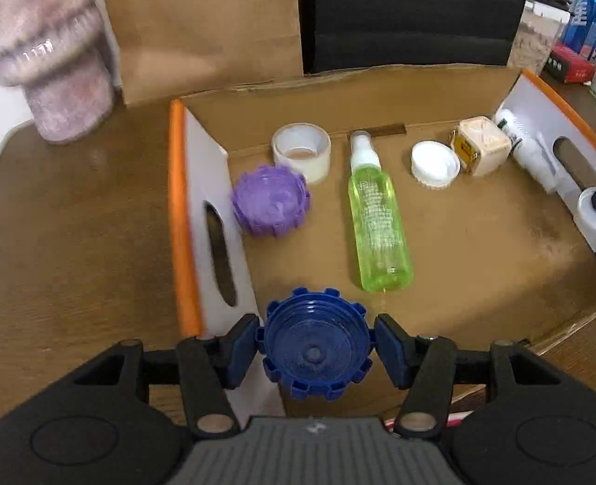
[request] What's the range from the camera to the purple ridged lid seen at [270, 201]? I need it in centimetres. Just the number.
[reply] 23.4
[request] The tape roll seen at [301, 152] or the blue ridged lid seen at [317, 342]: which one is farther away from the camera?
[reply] tape roll
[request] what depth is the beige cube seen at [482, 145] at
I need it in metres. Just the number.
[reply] 0.246
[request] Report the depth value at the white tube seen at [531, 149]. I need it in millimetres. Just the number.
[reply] 258
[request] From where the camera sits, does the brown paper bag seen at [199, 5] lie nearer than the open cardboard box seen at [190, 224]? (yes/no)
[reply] No.
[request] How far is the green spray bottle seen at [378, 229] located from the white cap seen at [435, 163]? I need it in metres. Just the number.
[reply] 0.095
